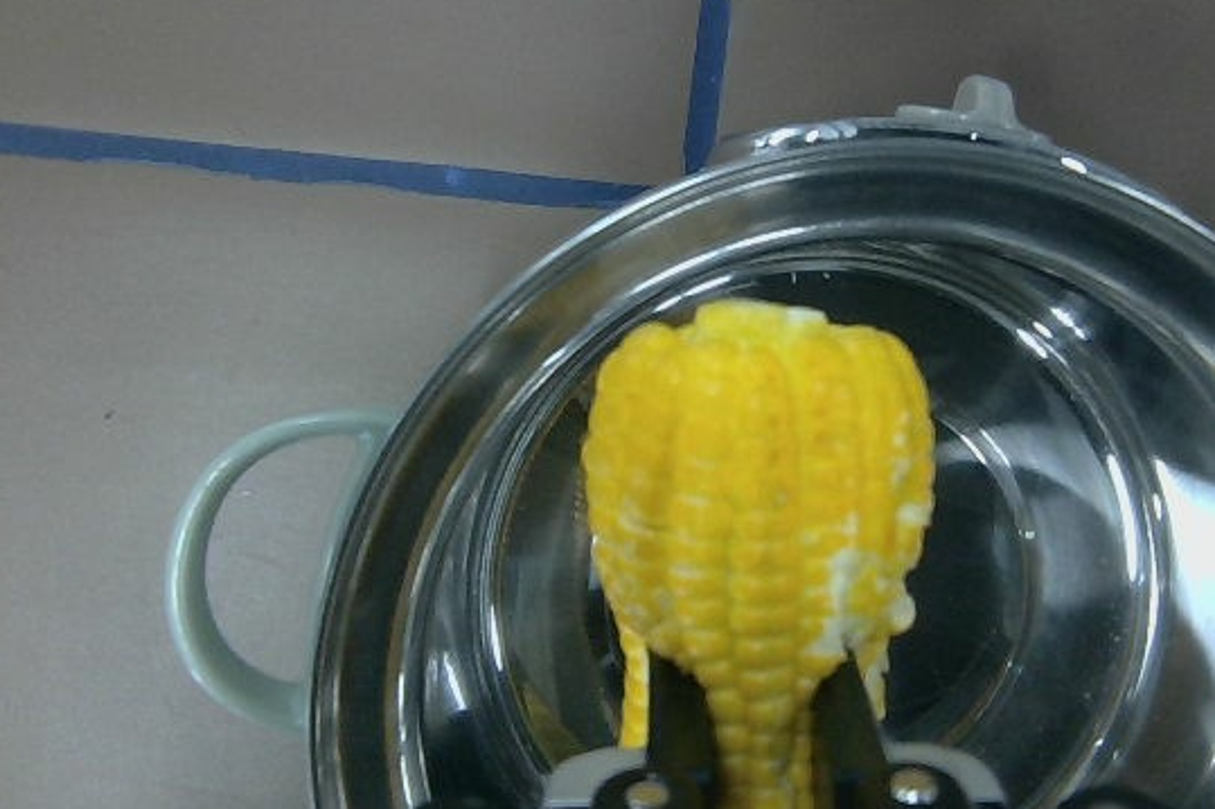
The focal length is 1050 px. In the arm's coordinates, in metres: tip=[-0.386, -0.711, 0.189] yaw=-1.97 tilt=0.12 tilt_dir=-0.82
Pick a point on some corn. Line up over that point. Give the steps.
Corn: pixel (758, 445)
Spot straight below the gripper: (747, 705)
Error right in the picture ≈ 0.001 m
Error up in the picture ≈ 0.041 m
Picture right, in the arm's axes = (cos(yaw), sin(yaw)) = (cos(-1.97), sin(-1.97)) = (-0.389, -0.921)
Picture up, in the arm's axes = (-sin(yaw), cos(yaw)) = (0.921, -0.389)
Move = error right · picture right + error up · picture up = 0.001 · (-0.389, -0.921) + 0.041 · (0.921, -0.389) = (0.037, -0.017) m
Target = tip + move = (-0.386, -0.711) + (0.037, -0.017) = (-0.349, -0.728) m
Distance to move = √(0.037² + (-0.017)²) = 0.041 m
Lined up before the move (within 0.02 m)? 0.041 ≥ 0.02, so no
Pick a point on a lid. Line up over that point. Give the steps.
Lid: pixel (1143, 584)
Spot straight below the gripper: (747, 705)
Error right in the picture ≈ 0.124 m
Error up in the picture ≈ -0.015 m, ignoring height (the point only appears above the landing spot because of the viewpoint)
Picture right, in the arm's axes = (cos(yaw), sin(yaw)) = (cos(-1.97), sin(-1.97)) = (-0.389, -0.921)
Picture up, in the arm's axes = (-sin(yaw), cos(yaw)) = (0.921, -0.389)
Move = error right · picture right + error up · picture up = 0.124 · (-0.389, -0.921) + (-0.015) · (0.921, -0.389) = (-0.062, -0.108) m
Target = tip + move = (-0.386, -0.711) + (-0.062, -0.108) = (-0.448, -0.819) m
Distance to move = √((-0.062)² + (-0.108)²) = 0.125 m
Lined up before the move (within 0.02 m)? 0.125 ≥ 0.02, so no
